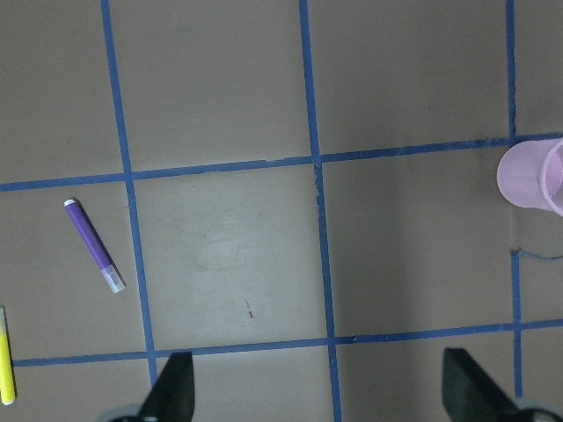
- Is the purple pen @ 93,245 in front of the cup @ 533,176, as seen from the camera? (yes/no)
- no
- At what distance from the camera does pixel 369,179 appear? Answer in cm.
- 51.2 centimetres
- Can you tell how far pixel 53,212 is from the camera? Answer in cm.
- 53.0 centimetres
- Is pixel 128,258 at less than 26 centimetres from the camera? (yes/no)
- no
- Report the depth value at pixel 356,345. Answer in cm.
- 53.7 centimetres
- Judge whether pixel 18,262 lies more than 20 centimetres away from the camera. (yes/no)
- yes
